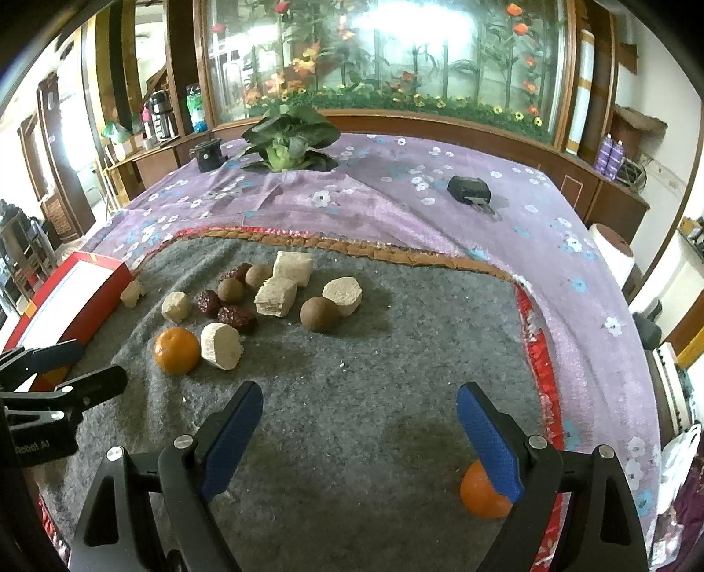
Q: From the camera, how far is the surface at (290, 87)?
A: It's roughly 95.9 centimeters from the lens.
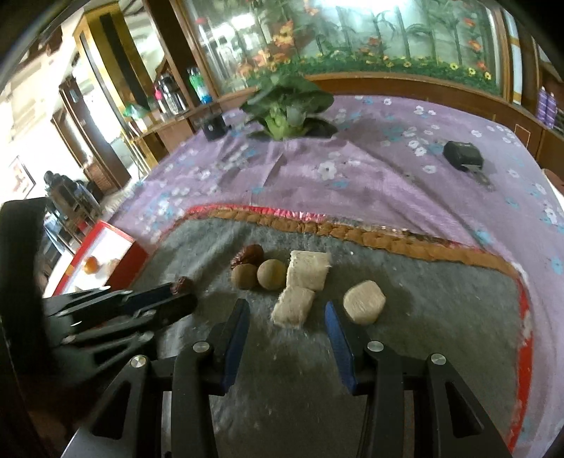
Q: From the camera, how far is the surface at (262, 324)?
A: It's roughly 15.4 centimeters from the lens.
